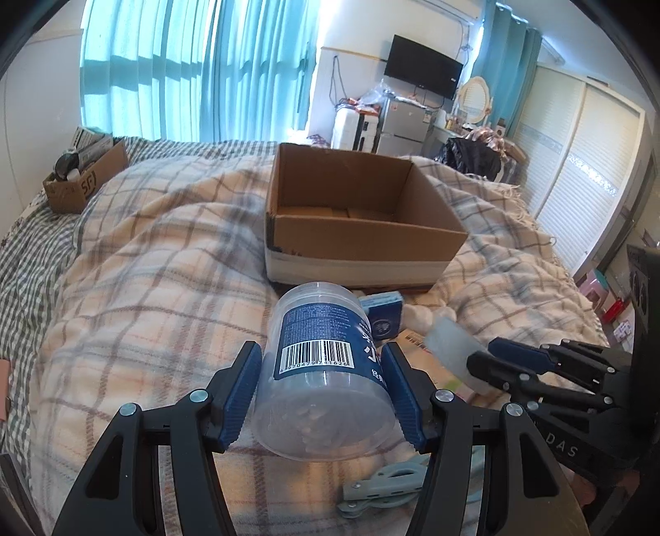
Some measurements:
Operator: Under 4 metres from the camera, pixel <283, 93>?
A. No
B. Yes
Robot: B. Yes
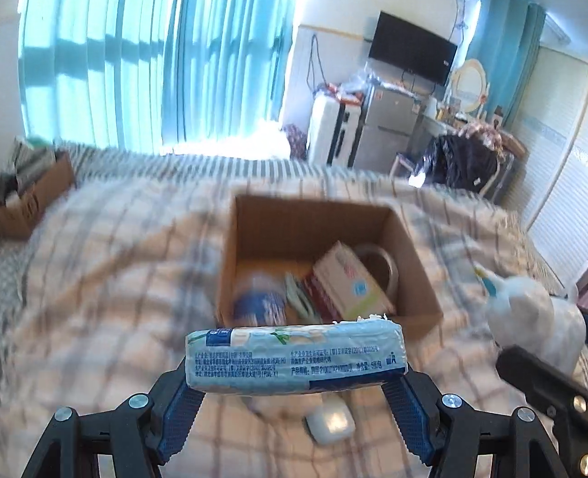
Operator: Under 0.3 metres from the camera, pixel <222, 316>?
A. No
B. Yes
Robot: B. Yes
